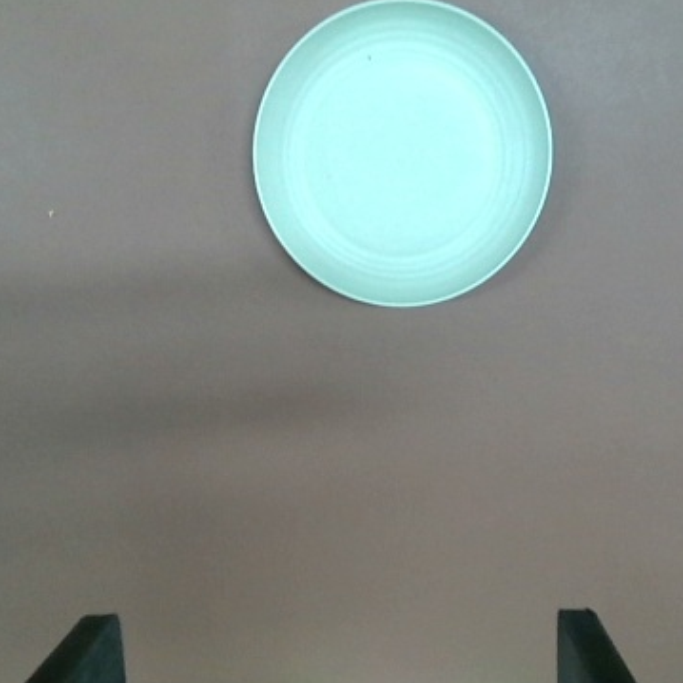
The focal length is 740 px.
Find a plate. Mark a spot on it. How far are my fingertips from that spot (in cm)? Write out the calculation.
Where the fingertips would meet: at (340, 625), depth ≈ 16.4 cm
Plate: at (404, 136), depth ≈ 56.2 cm
Forward = object depth − fingertip depth = 56.2 − 16.4 = 39.8 cm
Right of the fingertips ≈ 2.2 cm
Down from the fingertips ≈ -22.9 cm
Total distance = √(forward² + right² + down²) = √(39.8² + 2.2² + (-22.9)²) = 46.0 cm
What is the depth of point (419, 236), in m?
0.582
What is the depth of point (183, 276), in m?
0.600
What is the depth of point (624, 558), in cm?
66.1
